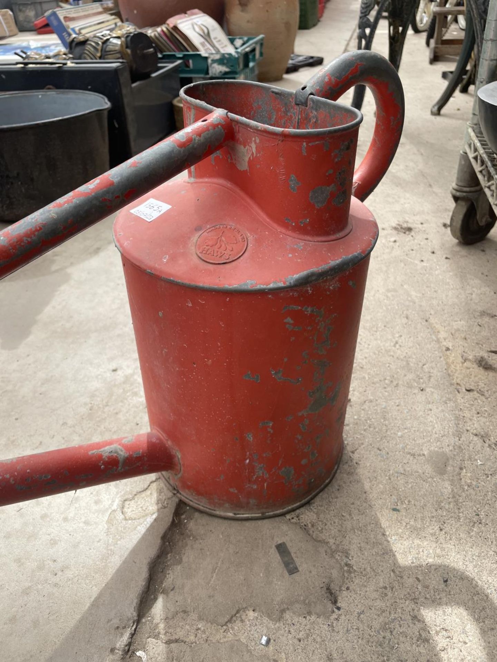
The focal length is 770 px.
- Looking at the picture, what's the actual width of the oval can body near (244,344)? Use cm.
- approx. 19.3 cm
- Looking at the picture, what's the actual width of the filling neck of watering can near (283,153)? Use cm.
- approx. 12.9 cm
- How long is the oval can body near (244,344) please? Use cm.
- approx. 29.4 cm
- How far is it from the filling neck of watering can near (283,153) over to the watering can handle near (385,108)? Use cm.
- approx. 16.5 cm
